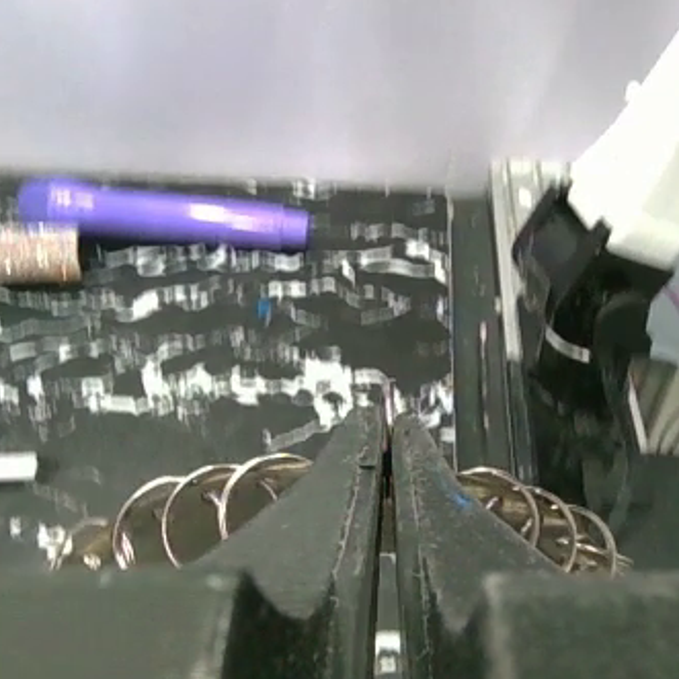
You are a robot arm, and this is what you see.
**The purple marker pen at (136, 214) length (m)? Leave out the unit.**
0.228

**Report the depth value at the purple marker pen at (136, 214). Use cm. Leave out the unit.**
64.6

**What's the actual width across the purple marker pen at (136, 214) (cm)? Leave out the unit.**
4.0

